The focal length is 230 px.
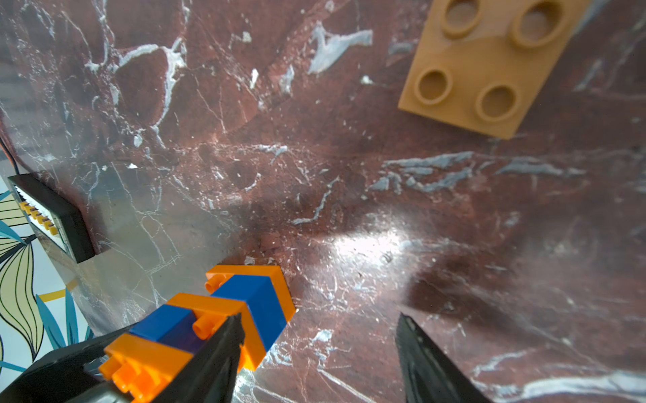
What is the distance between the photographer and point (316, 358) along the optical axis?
15.0 centimetres

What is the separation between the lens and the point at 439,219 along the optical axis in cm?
8.6

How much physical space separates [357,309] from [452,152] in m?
0.085

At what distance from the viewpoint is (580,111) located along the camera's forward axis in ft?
0.198

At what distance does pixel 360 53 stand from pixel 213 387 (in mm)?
114

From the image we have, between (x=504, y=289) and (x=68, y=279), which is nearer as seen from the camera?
(x=504, y=289)

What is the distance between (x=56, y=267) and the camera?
1.451 ft

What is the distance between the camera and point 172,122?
140mm

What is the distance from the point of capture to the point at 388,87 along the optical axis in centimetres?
8.0

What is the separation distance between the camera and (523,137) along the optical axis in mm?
68

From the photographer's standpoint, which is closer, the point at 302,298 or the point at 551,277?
the point at 551,277

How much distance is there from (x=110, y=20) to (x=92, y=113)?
0.081 metres

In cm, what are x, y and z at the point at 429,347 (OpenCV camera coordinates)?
(3.6, 4.5, 7.3)

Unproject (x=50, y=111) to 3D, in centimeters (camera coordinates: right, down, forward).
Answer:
(-25.6, -7.7, 21.7)

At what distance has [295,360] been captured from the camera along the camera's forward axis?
0.533ft

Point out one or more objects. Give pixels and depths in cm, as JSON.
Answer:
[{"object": "tan plate", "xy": [490, 70], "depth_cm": 5.8}, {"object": "board", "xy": [56, 216], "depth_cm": 25.7}]

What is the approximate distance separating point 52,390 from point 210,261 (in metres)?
0.111

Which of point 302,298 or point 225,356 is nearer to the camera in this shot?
point 225,356
